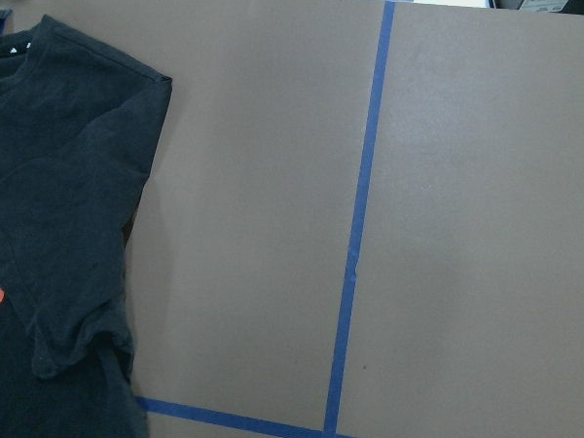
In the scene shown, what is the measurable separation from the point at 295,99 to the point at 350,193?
10.6 cm

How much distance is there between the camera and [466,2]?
53.7 cm

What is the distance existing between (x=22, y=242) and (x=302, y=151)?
265mm

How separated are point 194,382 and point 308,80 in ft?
0.941

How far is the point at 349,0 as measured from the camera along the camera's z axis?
44.4 cm

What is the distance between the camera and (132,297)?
393 mm

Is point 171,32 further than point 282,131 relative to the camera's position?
Yes

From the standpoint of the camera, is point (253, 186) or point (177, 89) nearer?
point (253, 186)

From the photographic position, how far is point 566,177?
382 mm

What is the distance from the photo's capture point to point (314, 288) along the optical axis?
14.85 inches

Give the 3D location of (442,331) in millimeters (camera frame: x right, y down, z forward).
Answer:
(120, 90, 360)

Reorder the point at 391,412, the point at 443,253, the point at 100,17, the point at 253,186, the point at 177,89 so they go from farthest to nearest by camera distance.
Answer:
the point at 100,17, the point at 177,89, the point at 253,186, the point at 443,253, the point at 391,412

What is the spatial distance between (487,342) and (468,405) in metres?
0.050

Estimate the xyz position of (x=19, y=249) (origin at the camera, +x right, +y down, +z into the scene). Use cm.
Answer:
(-24.3, 2.7, 40.6)

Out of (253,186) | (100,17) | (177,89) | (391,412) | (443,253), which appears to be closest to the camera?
(391,412)

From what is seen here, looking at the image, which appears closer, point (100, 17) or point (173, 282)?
point (173, 282)

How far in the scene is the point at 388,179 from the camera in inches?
15.56

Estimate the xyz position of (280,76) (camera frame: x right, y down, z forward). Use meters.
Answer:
(-0.011, -0.137, 0.430)

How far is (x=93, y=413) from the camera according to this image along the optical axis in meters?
0.367

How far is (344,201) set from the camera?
394 millimetres

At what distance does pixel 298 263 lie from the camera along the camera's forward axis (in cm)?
38.4

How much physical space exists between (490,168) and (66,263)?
37.5 centimetres

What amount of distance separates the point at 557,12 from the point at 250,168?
38.8 centimetres
